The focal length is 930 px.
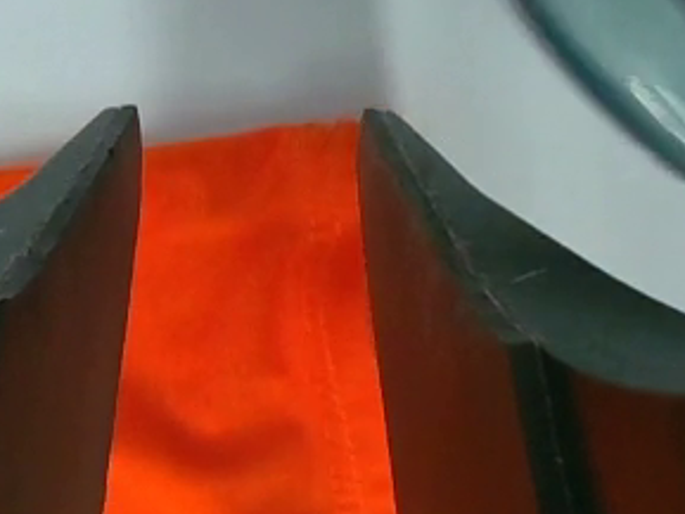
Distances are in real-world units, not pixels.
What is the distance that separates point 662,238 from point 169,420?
126 mm

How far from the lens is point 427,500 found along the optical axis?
0.103 meters

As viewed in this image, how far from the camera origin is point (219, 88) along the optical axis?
218 millimetres

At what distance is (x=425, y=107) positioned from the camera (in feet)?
0.723

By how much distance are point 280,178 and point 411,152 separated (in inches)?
3.76

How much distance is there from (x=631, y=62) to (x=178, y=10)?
0.348ft

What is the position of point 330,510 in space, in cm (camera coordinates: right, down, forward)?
(-0.4, 6.0, 22.6)

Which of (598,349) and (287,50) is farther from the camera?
(287,50)

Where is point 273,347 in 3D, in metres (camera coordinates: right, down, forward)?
(-0.018, 0.021, 0.220)

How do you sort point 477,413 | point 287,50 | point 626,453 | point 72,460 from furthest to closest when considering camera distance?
point 287,50 → point 72,460 → point 477,413 → point 626,453

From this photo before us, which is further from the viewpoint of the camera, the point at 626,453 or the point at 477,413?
the point at 477,413

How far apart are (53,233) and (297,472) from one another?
14.2cm

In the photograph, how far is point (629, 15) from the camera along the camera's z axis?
20.2 cm

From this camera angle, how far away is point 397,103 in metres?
0.220

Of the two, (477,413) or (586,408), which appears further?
(477,413)

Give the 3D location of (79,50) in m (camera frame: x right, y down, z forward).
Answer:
(-0.066, -0.051, 0.216)

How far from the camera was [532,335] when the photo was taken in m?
0.072

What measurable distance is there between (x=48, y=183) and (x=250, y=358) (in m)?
0.116

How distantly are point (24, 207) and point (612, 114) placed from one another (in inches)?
6.10

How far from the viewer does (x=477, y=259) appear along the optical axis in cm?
9.1

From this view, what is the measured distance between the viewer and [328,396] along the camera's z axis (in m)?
0.222

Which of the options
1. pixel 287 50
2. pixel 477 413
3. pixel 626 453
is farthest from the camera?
pixel 287 50

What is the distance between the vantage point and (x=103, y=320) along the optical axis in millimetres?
117
